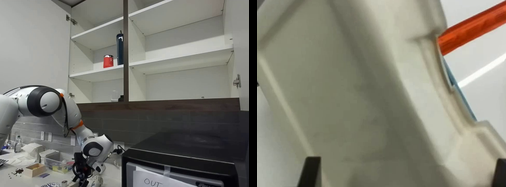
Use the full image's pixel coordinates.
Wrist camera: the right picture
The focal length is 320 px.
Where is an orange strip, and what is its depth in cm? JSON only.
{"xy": [485, 20], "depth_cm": 41.4}
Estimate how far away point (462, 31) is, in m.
0.399
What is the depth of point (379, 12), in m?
0.147
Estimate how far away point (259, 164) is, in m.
0.293
